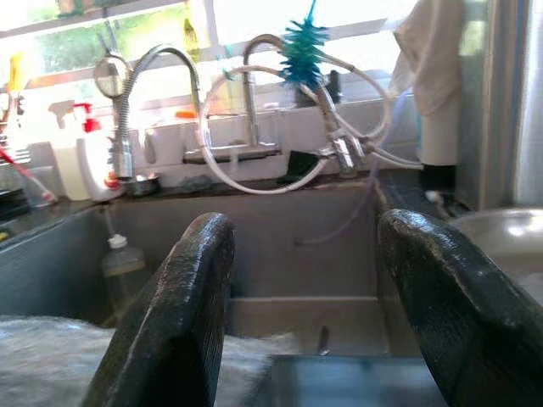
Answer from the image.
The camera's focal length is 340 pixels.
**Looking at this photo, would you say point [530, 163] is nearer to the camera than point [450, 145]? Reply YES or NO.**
YES

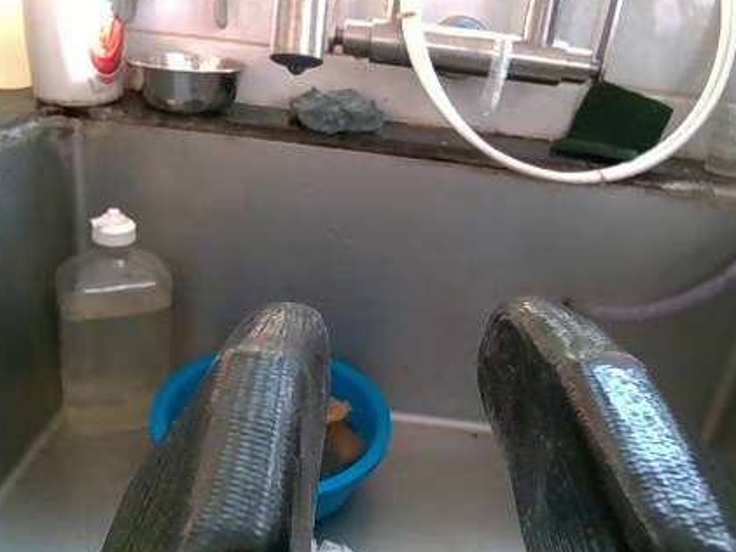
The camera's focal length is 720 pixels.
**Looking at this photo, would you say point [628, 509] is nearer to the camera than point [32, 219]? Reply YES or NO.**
YES

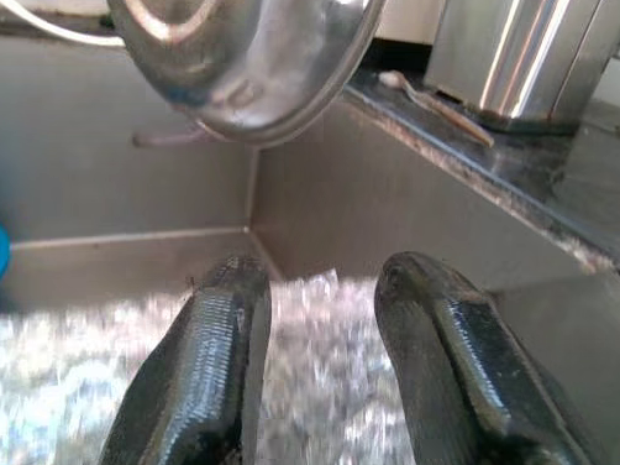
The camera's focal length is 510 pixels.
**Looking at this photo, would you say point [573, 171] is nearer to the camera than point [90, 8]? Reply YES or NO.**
YES

